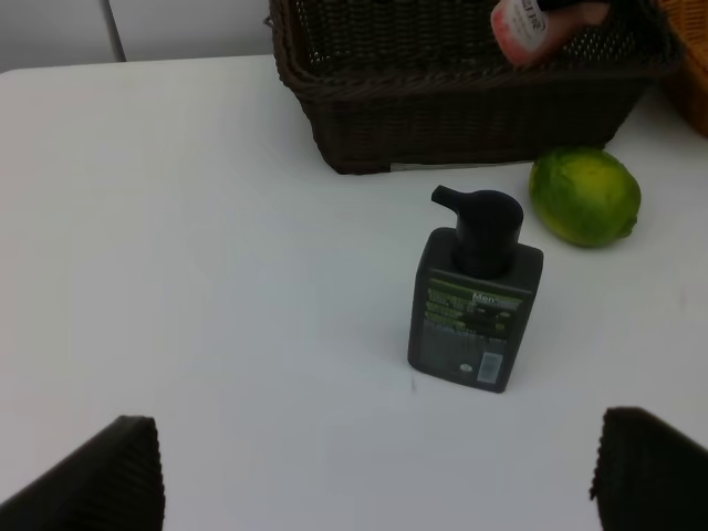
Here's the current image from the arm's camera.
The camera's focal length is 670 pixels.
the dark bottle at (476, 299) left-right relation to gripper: right
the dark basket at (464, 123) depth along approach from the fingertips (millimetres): 401
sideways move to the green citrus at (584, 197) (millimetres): 152 to the right
